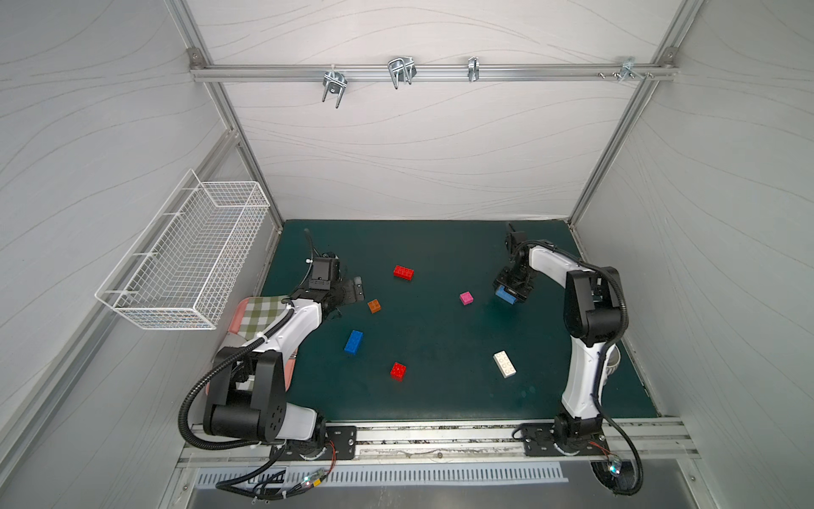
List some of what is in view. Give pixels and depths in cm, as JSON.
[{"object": "aluminium top crossbar", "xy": [196, 71], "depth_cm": 77.9}, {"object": "red sloped lego brick", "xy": [406, 273], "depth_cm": 106.8}, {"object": "metal bracket clamp", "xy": [628, 68], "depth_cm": 78.5}, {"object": "white wire basket", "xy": [173, 275], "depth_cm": 67.8}, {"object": "metal ring clamp", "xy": [473, 72], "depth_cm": 79.9}]
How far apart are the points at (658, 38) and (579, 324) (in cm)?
79.4
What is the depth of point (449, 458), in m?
0.732
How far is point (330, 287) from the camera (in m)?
0.709
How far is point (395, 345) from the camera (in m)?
0.905
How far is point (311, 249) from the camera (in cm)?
79.6
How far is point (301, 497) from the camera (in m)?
0.676
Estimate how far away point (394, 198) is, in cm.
118.3
